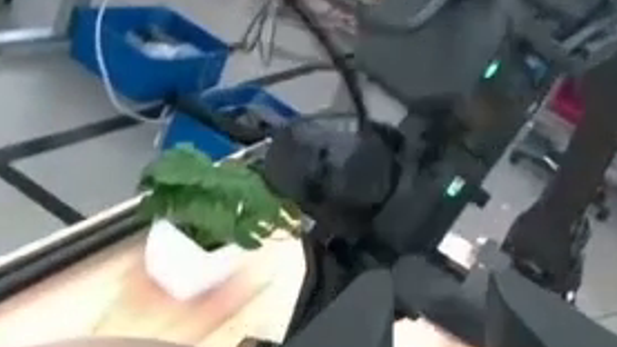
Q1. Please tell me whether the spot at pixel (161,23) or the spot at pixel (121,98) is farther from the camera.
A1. the spot at pixel (161,23)

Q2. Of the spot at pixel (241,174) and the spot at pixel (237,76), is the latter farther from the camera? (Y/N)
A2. Y

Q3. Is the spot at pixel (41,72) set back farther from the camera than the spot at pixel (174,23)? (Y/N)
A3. N

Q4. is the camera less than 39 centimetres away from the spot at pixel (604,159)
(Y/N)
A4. N

